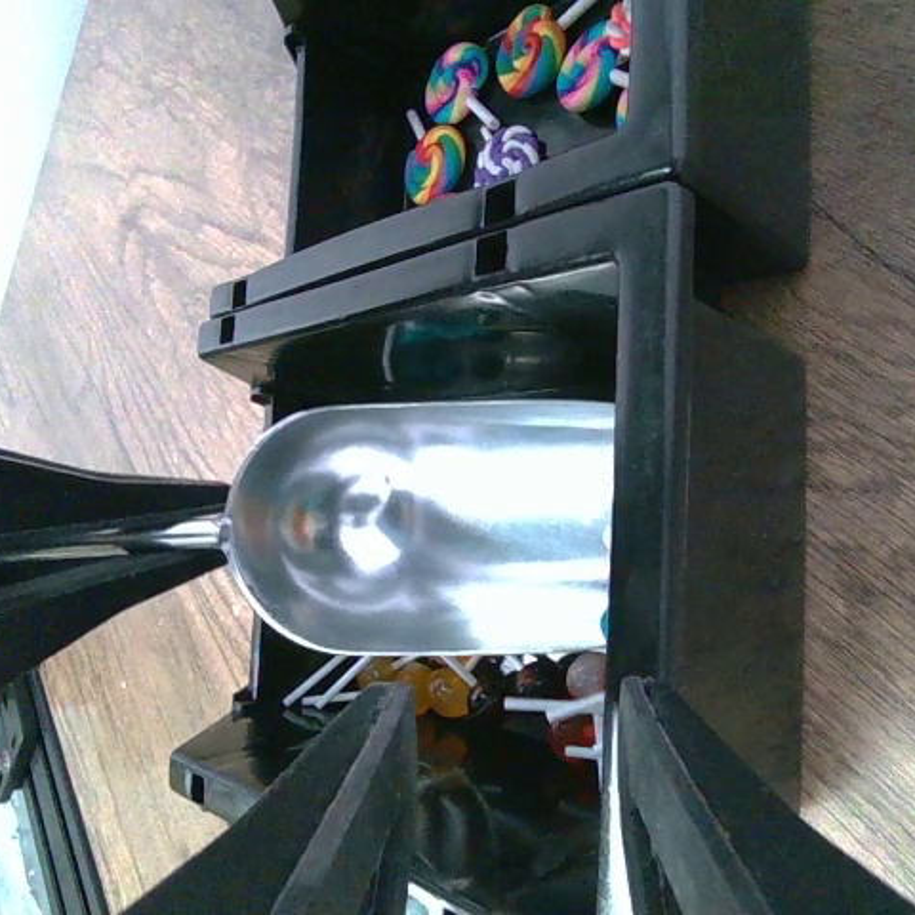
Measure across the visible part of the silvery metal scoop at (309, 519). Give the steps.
Physical size ≈ 5.4 cm
Endpoints: (309, 412), (309, 645)
Size in pixels = 645 - 412 = 233 px
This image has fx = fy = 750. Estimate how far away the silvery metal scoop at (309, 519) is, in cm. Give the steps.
Depth = focal length * physical size / size in pixels = 750 * 5.4 / 233 = 17.4 cm
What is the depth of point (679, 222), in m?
0.107
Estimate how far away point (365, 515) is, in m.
0.176
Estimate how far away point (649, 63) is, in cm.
11.3
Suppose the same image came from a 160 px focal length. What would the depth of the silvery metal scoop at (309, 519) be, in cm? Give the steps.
Depth = focal length * physical size / size in pixels = 160 * 5.4 / 233 = 3.7 cm
